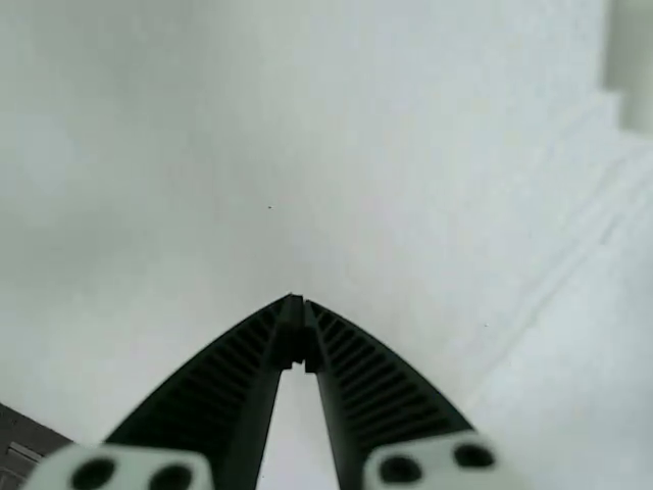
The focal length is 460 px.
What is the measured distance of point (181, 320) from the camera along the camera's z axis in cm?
22.1

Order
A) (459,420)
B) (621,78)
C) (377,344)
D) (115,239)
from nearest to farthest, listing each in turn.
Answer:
(459,420), (377,344), (621,78), (115,239)

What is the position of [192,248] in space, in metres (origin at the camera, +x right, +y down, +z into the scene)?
(-0.061, 0.001, 0.210)

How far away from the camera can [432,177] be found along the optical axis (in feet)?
0.638

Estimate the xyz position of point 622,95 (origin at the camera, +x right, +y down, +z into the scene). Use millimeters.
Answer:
(116, -59, 180)

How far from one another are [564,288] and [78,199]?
0.722 feet

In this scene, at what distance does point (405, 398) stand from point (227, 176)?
13.7 cm

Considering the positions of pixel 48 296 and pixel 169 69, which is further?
pixel 48 296

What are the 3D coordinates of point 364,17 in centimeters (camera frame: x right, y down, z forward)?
(1.5, -8.7, 17.8)

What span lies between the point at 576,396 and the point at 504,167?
0.391ft

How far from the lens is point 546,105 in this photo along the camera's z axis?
0.601 ft

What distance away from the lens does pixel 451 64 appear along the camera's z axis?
18.1cm

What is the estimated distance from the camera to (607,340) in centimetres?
21.3

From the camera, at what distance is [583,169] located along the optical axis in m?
0.190

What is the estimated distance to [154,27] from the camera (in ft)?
0.600

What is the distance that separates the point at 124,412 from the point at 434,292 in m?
0.168

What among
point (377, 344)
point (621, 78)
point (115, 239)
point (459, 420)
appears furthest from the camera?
point (115, 239)

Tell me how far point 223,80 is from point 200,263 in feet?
0.266

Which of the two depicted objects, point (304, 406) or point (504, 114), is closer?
point (504, 114)

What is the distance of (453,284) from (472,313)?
0.018 meters

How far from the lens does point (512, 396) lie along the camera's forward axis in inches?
8.84

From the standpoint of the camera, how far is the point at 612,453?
0.762 feet

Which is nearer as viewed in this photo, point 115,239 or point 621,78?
point 621,78
